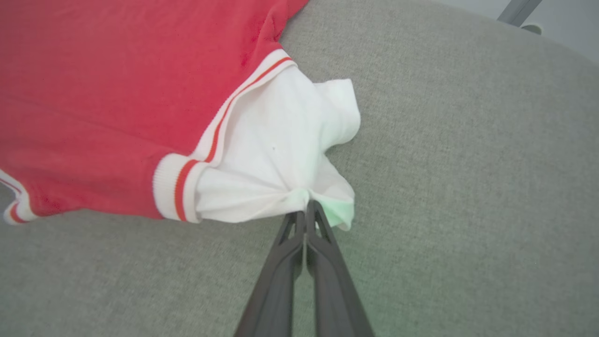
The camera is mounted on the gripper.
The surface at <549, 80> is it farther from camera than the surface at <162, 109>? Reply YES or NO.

YES

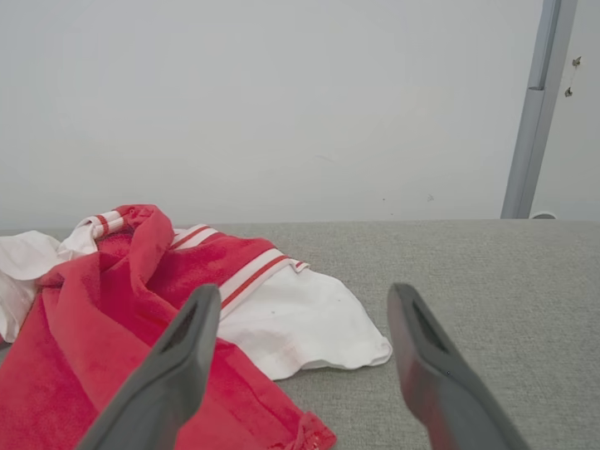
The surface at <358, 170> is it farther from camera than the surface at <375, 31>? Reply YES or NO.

YES

